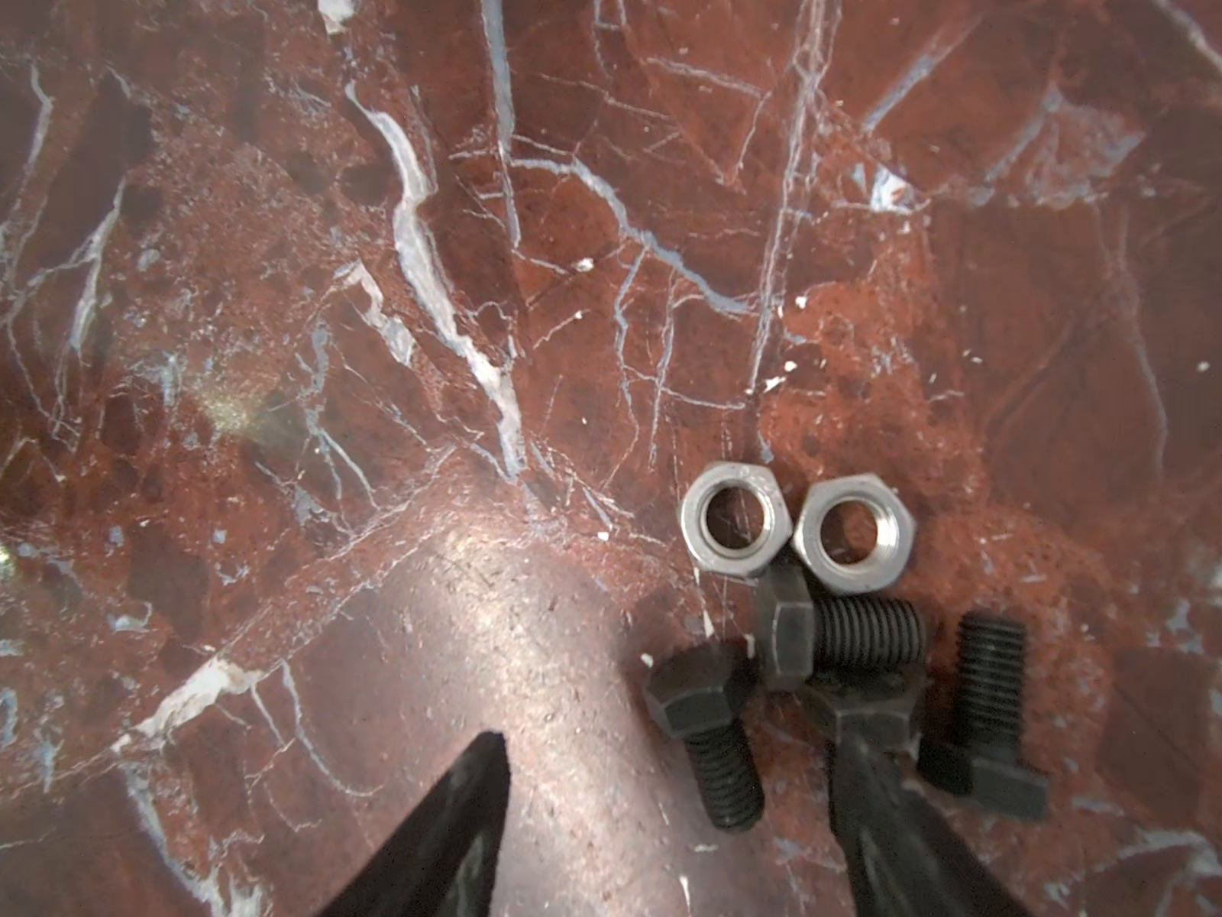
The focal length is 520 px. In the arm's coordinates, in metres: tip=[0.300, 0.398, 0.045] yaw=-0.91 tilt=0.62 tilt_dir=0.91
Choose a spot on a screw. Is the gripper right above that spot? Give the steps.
Screw: at (849, 632)
Going straight down, the gripper lands at: (668, 734)
Offset right in the picture ≈ 0.038 m
Offset up in the picture ≈ 0.019 m
Picture right, in the arm's axes = (cos(yaw), sin(yaw)) = (cos(-0.91), sin(-0.91)) = (0.614, -0.790)
Picture up, in the arm's axes = (-sin(yaw), cos(yaw)) = (0.790, 0.614)
Move = offset right * picture right + offset up * picture up = 0.038 * (0.614, -0.790) + 0.019 * (0.790, 0.614) = (0.038, -0.018) m
Target = tip + move = (0.300, 0.398) + (0.038, -0.018) = (0.338, 0.380) m
Length of the move = sqrt(0.038^2 + (-0.018)^2) = 0.042 m
Lined up (within 0.02 m)? 0.042 >= 0.02, so no
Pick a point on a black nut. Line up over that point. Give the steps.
Black nut: at (870, 704)
Going straight down, the gripper lands at: (668, 734)
Offset right in the picture ≈ 0.040 m
Offset up in the picture ≈ 0.007 m
Picture right, in the arm's axes = (cos(yaw), sin(yaw)) = (cos(-0.91), sin(-0.91)) = (0.614, -0.790)
Picture up, in the arm's axes = (-sin(yaw), cos(yaw)) = (0.790, 0.614)
Move = offset right * picture right + offset up * picture up = 0.040 * (0.614, -0.790) + 0.007 * (0.790, 0.614) = (0.030, -0.027) m
Target = tip + move = (0.300, 0.398) + (0.030, -0.027) = (0.330, 0.371) m
Length of the move = sqrt(0.030^2 + (-0.027)^2) = 0.040 m
Lined up before moving (within 0.02 m)? 0.040 >= 0.02, so no
